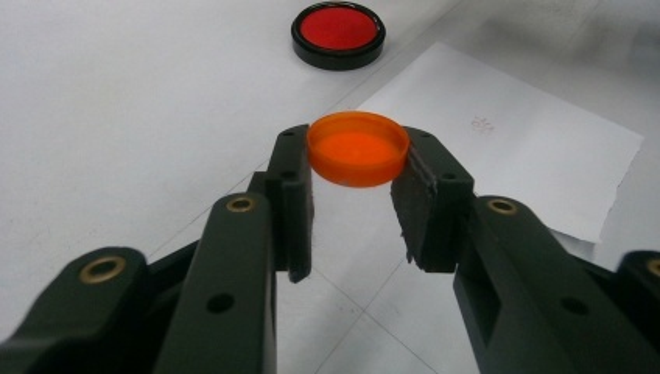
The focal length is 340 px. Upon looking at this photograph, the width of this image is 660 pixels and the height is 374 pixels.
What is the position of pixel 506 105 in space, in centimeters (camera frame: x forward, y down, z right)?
(22.0, -5.3, 11.7)

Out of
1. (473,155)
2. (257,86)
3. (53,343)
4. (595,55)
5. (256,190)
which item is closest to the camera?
(53,343)

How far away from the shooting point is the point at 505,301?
0.204 ft

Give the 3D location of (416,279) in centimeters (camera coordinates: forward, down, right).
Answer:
(15.4, 4.3, 4.0)

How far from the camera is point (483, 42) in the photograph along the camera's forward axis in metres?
0.258

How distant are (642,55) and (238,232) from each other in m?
0.332

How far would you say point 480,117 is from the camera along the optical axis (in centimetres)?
21.3

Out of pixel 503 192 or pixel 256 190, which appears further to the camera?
pixel 503 192

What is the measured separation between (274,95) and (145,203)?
0.102m

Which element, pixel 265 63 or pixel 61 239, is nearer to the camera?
pixel 61 239

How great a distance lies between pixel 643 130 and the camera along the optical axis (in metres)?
0.210

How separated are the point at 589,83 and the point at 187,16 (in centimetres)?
30.5

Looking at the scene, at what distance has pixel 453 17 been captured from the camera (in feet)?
0.906

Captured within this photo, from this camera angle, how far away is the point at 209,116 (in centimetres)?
20.9

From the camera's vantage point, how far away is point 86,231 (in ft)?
0.534

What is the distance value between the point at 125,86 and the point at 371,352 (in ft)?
0.721

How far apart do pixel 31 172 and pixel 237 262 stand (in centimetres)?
18.8

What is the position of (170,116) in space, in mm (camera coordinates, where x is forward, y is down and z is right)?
(208, -43, -98)

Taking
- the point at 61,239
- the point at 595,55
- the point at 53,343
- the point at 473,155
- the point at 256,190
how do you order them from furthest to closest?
the point at 595,55 → the point at 473,155 → the point at 61,239 → the point at 256,190 → the point at 53,343

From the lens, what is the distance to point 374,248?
0.162m

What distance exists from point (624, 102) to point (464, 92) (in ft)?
0.352

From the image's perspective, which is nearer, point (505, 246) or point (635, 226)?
point (505, 246)

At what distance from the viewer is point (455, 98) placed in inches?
8.74
